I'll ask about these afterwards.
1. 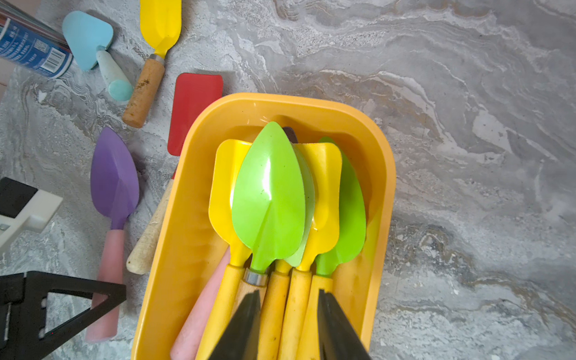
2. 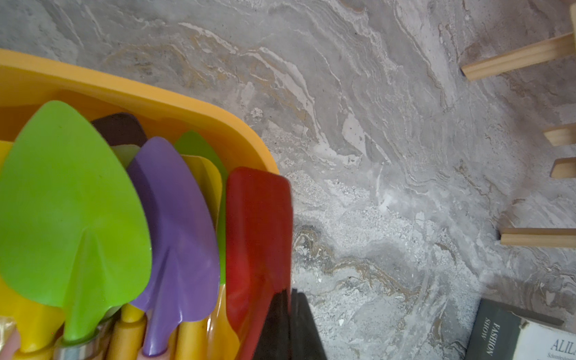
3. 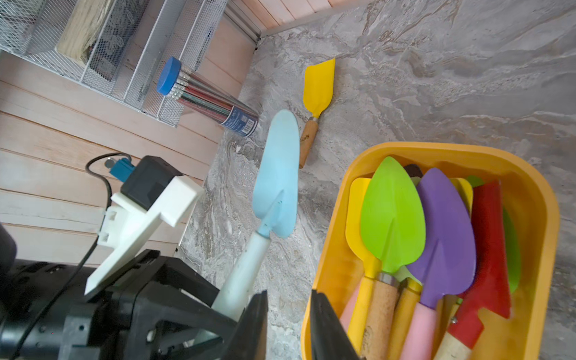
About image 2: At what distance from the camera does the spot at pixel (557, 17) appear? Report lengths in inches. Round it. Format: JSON {"result_in": 11}
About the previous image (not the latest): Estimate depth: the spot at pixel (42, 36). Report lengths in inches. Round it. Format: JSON {"result_in": 6}
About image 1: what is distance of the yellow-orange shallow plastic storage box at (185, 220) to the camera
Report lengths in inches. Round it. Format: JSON {"result_in": 8}
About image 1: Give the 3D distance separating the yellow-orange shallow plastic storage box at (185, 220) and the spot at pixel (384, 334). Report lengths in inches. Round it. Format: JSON {"result_in": 7}
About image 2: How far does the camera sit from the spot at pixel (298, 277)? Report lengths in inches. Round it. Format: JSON {"result_in": 8}
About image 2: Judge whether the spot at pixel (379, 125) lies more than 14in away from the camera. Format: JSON {"result": false}
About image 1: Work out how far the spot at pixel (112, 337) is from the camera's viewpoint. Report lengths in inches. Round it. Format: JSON {"result_in": 11}
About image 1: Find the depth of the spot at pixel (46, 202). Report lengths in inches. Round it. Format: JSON {"result_in": 8}
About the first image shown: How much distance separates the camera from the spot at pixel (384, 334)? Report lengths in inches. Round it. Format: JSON {"result_in": 8}
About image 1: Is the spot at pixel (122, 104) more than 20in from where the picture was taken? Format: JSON {"result": false}
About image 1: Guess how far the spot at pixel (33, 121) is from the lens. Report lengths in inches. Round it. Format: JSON {"result_in": 14}
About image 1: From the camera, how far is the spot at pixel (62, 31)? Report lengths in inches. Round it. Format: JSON {"result_in": 13}
